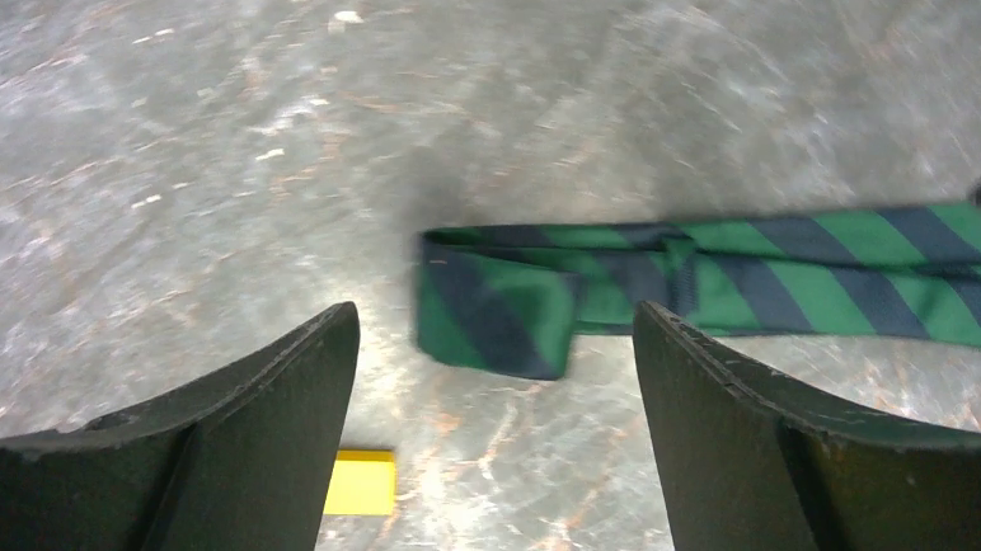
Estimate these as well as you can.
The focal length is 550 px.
[request] Using screen coordinates where y increases downward, is the dy needed to move a cursor from the dark green-and-navy plaid fabric necktie to the yellow block at <364, 471> positive or negative? Return JSON.
[reply] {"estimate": "positive"}
[request] Moving the dark green-and-navy plaid fabric necktie away from the photo's centre by pushing: which side is the pusher on, right or left? Return JSON.
[reply] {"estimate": "left"}
[request] Which side of the yellow block at <364, 471>, left or right from the camera's view, can a gripper come in from sideways with no risk of bumping the dark green-and-navy plaid fabric necktie? Return JSON.
[reply] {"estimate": "left"}
[request] Were the yellow block at <364, 471> dragged directly toward the gripper, would it drift left or right in this view? Return JSON.
[reply] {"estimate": "right"}
[request] Sliding a ruler held flat across the picture from its top edge downward, which of the yellow block at <364, 471> or the dark green-and-navy plaid fabric necktie does the ruler reach first? Return JSON.
[reply] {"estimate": "the dark green-and-navy plaid fabric necktie"}
